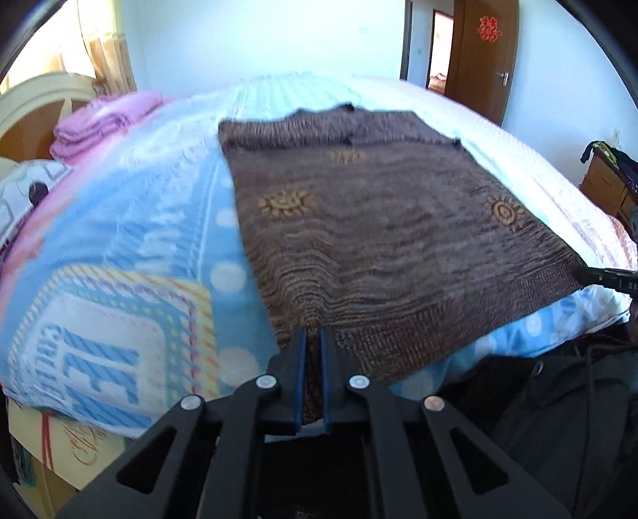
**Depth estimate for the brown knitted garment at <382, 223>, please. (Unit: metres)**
Roughly 0.228m from the viewpoint.

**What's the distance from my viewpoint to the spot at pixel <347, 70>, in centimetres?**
It's about 173.5cm away.

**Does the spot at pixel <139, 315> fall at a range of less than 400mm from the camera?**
yes

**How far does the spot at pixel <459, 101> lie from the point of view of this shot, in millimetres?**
About 1925mm from the camera.

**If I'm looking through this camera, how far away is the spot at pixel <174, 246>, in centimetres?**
Close to 21.2cm.

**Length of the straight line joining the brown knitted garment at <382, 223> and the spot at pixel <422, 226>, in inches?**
Roughly 1.7in.

